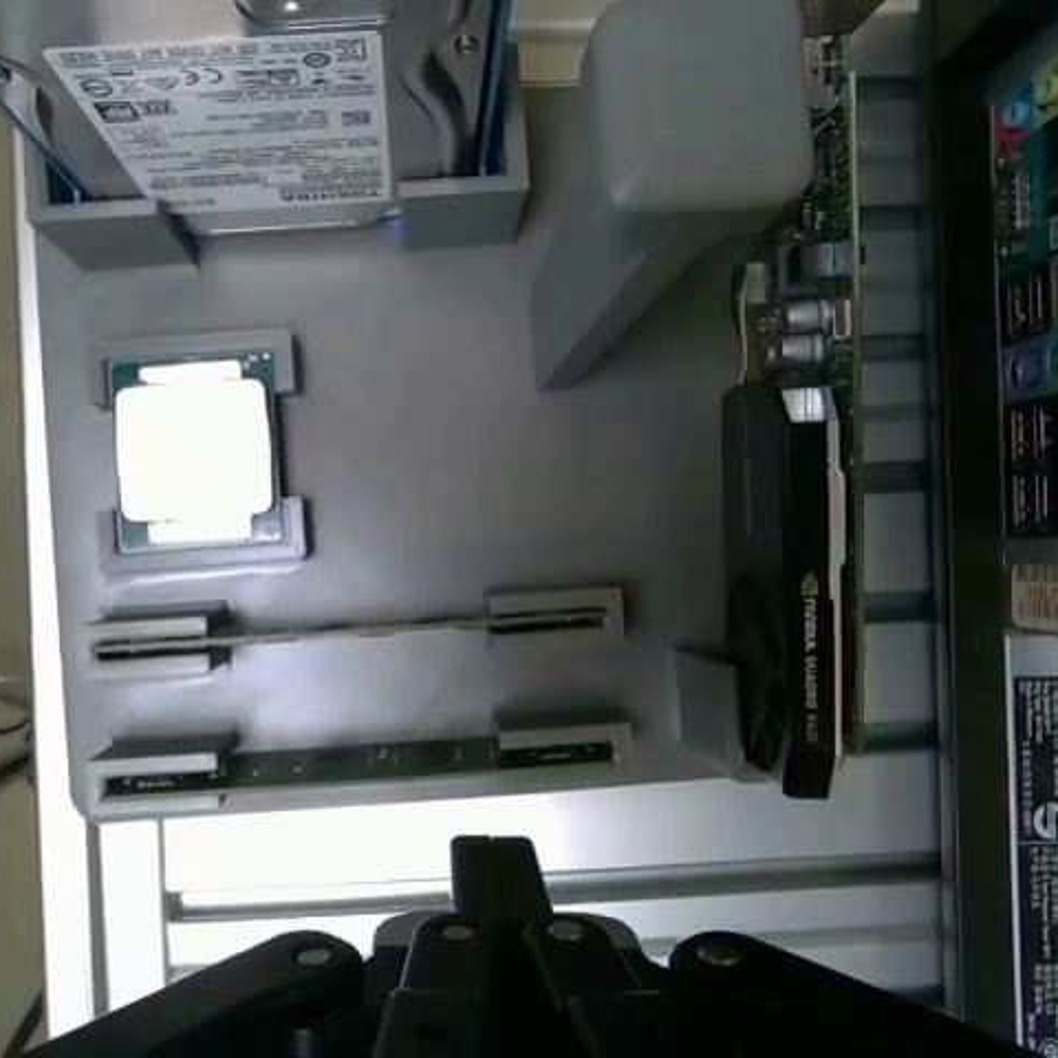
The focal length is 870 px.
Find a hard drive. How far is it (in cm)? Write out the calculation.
Position in the image: (256, 115)
Edge pixels: (12, 116), (494, 116)
Size in pixels = 494 - 12 = 482 px
Actual size ≈ 10.5 cm
Distance = focal length · actual size / size in pixels = 870 · 10.5 / 482 = 19.0 cm
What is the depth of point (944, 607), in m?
0.249
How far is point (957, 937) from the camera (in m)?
0.246
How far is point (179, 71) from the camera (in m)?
0.165
